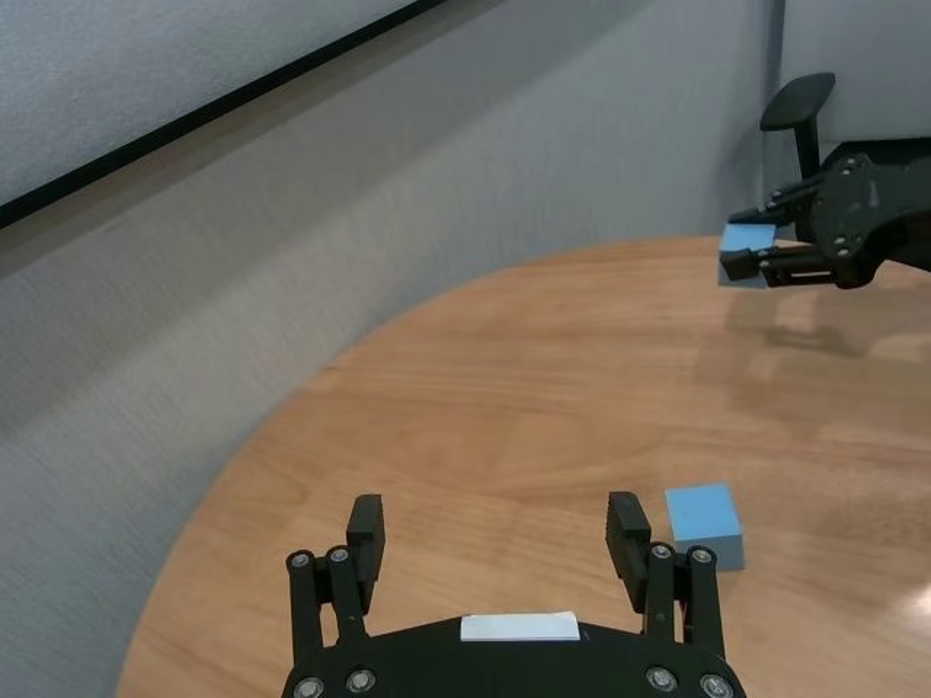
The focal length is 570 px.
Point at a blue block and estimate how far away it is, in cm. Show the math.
Location: (703, 515)
Edge pixels: (674, 532), (740, 525)
Apparent size = sqrt((740 - 674)**2 + (532 - 525)**2) = 66 px
True size ~ 3.0 cm
Distance = focal length * true size / apparent size = 570 * 3.0 / 66 = 25.9 cm
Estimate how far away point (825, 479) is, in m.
0.299
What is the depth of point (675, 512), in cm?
27.9
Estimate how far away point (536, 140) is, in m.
0.722
